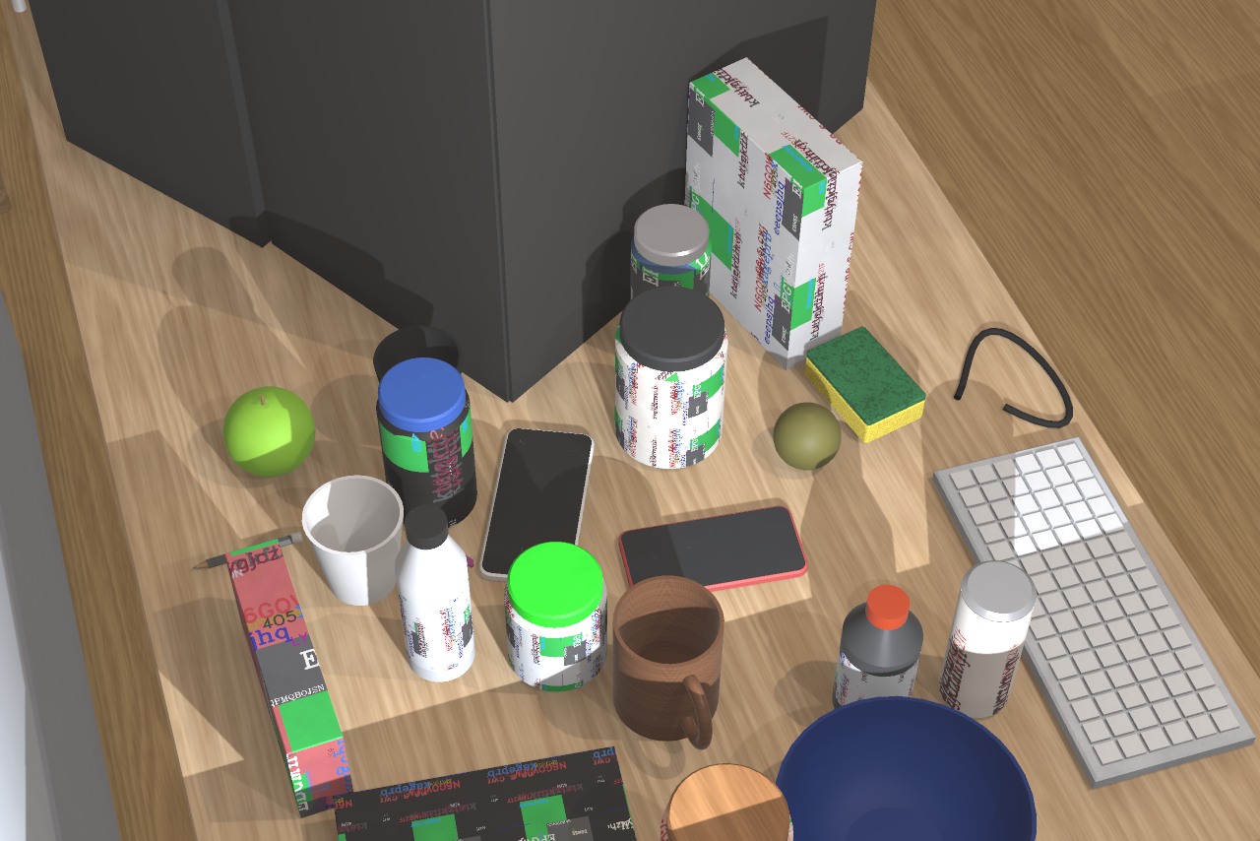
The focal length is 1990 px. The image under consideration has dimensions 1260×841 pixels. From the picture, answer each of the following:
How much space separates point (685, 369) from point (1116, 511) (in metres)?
0.368

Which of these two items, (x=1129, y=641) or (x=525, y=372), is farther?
(x=525, y=372)

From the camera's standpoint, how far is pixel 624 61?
1.546m

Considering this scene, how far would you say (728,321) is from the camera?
175.1 cm

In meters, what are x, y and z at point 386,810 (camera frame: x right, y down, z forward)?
(-0.170, 0.272, 1.391)

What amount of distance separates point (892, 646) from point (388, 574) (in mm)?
393

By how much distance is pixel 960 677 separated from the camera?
145.5 cm

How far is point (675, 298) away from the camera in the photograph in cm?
158.3

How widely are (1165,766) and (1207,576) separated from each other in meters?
1.090

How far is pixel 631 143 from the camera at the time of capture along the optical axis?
162.0cm

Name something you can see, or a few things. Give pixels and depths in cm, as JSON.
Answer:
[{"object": "cup", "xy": [355, 528], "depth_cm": 156.4}, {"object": "box", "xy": [289, 677], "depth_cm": 140.4}]

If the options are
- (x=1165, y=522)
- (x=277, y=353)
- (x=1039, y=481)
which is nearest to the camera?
(x=1039, y=481)

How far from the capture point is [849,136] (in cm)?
191.0

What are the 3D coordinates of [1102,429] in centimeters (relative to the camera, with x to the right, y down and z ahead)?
(62.8, 1.2, 264.9)

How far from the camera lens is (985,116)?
3.055m

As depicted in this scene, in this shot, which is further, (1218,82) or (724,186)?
(1218,82)

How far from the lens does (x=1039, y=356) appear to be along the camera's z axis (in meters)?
1.718

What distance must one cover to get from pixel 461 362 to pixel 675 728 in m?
0.349
